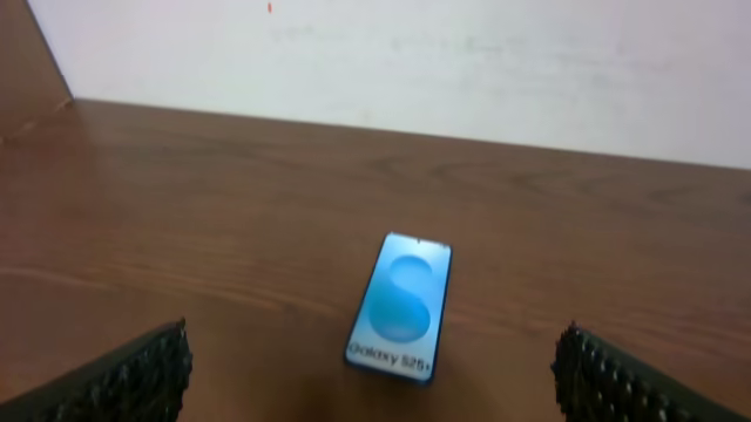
How big is the sideways gap from the hand to the phone, and which way? Roughly is fine.
Taken left-right from the claw, the phone is located 14 mm to the right.
How far past the fingertips, in the pointing direction, is the phone? Roughly is fine.
Counting only the direction the gripper points, the phone is ahead of the jaw tips by 178 mm.
